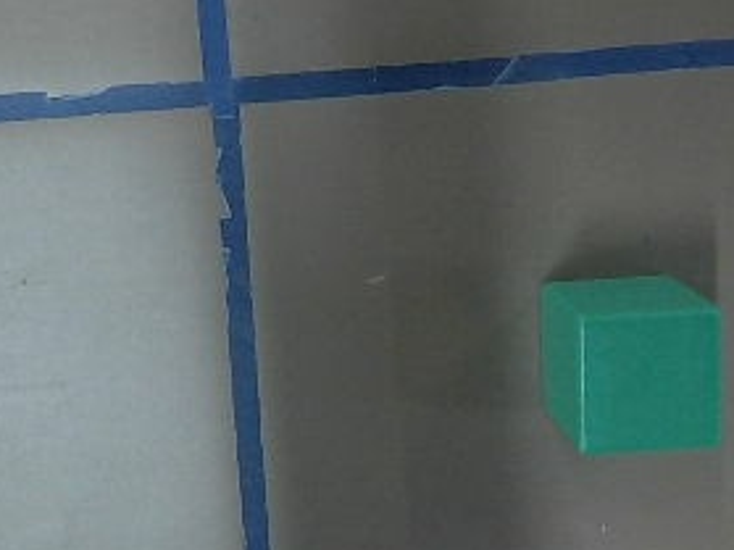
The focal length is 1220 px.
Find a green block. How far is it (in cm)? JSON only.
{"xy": [632, 346], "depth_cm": 41.0}
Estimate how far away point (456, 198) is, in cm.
45.1
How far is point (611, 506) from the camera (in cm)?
47.3
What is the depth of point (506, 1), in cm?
43.9
